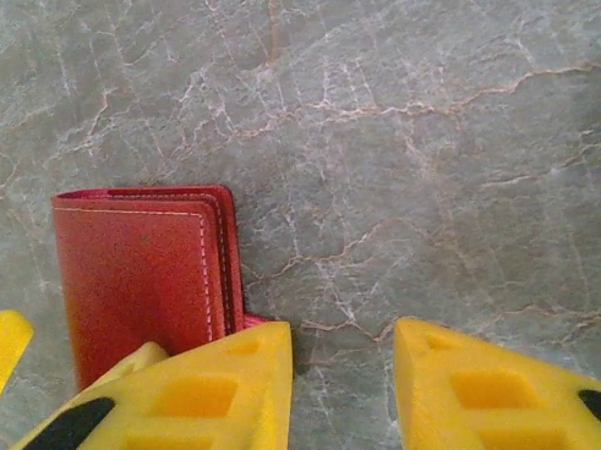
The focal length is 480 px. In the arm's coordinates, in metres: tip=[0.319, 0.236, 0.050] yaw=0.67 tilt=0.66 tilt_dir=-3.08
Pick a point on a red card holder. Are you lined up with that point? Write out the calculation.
Red card holder: pixel (151, 272)
Going straight down, the gripper lands at: (410, 290)
Error right in the image ≈ -0.076 m
Error up in the image ≈ -0.005 m (measured parallel to the ground, though from here the point appears above the landing spot)
Image right, in the arm's axes = (cos(yaw), sin(yaw)) = (cos(0.67), sin(0.67)) = (0.784, 0.621)
Image up, in the arm's axes = (-sin(yaw), cos(yaw)) = (-0.621, 0.784)
Move = error right × image right + error up × image up = -0.076 × (0.784, 0.621) + (-0.005) × (-0.621, 0.784) = (-0.056, -0.051) m
Goal = tip + move = (0.319, 0.236) + (-0.056, -0.051) = (0.263, 0.185) m
Length of the move = √((-0.056)² + (-0.051)²) = 0.076 m
Lined up (within 0.02 m)? 0.076 ≥ 0.02, so no
